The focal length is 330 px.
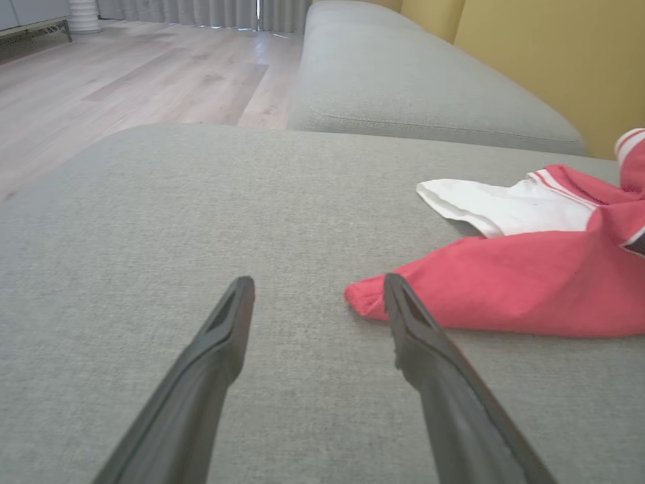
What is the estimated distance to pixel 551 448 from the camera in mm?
140

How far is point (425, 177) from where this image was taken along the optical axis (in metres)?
0.31

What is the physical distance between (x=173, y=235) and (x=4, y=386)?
119mm

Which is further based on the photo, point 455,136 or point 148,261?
point 455,136

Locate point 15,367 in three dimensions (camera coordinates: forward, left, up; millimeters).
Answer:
(150, 151, -61)

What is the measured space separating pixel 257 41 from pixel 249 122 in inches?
73.34

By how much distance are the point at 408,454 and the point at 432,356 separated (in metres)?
0.09

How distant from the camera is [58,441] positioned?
129 mm

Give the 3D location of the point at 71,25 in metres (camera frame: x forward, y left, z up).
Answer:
(2.450, 1.923, 1.663)

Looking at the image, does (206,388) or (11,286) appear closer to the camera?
(206,388)

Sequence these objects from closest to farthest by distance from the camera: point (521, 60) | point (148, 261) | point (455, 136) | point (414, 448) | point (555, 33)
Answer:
point (414, 448), point (148, 261), point (455, 136), point (555, 33), point (521, 60)

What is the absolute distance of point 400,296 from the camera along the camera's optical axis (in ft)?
0.30

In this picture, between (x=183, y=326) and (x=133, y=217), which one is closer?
(x=183, y=326)

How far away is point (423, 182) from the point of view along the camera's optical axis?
279 mm

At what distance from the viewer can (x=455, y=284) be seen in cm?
18.0

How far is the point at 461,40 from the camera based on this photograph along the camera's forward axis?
1.33 meters

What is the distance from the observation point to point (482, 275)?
18.2 centimetres

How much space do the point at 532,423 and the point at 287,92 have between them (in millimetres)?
1837

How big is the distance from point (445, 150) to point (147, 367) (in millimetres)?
359

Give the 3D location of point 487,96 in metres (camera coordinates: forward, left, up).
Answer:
(0.642, -0.319, 0.281)

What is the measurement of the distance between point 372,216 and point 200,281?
13.3 cm

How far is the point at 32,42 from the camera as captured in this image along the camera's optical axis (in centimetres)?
225.4

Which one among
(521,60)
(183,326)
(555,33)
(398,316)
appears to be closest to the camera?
(398,316)
